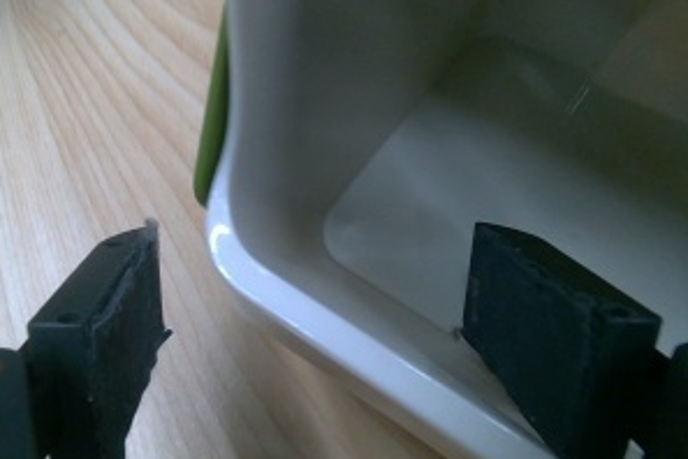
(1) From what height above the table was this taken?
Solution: about 14.3cm
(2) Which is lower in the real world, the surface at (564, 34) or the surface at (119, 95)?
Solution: the surface at (119, 95)
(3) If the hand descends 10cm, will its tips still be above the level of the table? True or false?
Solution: false
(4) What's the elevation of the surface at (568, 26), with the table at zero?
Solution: about 2.7cm
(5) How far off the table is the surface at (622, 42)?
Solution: about 2.9cm
